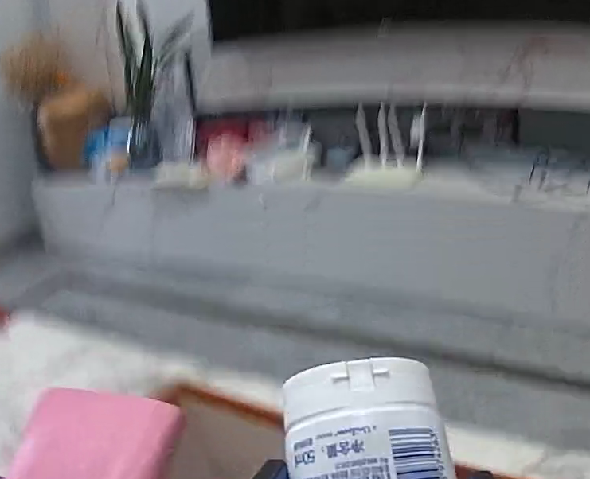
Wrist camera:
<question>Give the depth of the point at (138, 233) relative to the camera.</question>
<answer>7.0 feet.</answer>
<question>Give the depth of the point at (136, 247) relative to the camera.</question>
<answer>7.1 feet.</answer>
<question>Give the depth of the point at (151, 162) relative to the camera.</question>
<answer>6.9 feet.</answer>
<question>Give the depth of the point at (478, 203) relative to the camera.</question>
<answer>4.4 feet.</answer>
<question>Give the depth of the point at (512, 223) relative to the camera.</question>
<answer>4.3 feet.</answer>
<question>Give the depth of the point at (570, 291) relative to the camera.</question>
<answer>4.2 feet.</answer>
